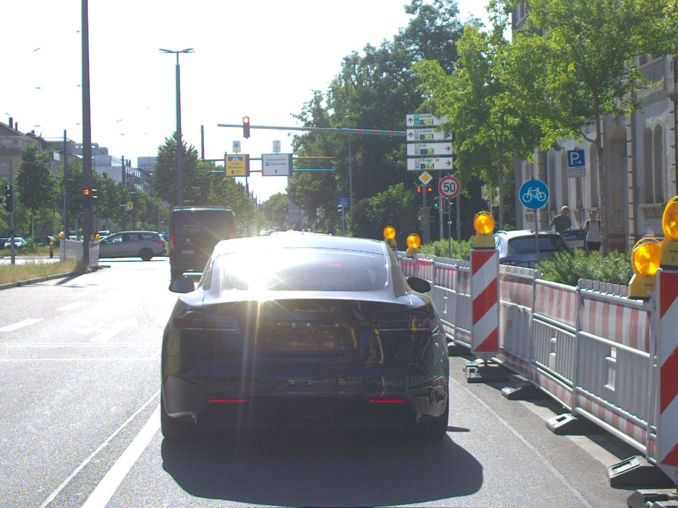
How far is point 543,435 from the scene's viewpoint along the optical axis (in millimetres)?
10653

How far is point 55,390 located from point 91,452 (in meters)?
3.76

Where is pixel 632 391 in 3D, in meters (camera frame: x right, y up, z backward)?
(1.89, -0.88, -9.34)

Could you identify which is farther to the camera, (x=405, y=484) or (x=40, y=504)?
(x=405, y=484)

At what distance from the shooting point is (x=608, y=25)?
25.5 m

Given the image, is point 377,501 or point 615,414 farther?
point 615,414

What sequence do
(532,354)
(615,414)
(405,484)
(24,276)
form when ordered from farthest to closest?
(24,276) > (532,354) > (615,414) > (405,484)

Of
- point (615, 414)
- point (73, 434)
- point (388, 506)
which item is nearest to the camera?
point (388, 506)

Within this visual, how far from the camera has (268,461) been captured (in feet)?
31.3

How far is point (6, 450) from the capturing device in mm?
9807

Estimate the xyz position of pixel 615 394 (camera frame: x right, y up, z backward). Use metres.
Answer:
(1.88, -0.95, -9.88)

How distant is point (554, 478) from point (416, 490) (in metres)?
0.89

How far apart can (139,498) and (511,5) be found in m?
30.3

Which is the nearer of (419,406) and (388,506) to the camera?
(388,506)

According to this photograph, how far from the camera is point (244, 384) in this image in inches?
355

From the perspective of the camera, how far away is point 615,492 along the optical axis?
27.4ft

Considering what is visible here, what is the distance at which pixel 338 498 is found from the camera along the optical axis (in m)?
8.22

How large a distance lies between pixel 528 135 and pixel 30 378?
78.9 ft

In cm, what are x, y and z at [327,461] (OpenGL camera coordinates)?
(-7, -132, -925)

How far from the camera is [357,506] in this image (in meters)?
7.88

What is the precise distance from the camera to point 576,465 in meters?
9.36

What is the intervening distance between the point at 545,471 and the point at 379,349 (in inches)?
50.4

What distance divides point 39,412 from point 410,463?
3.74 metres
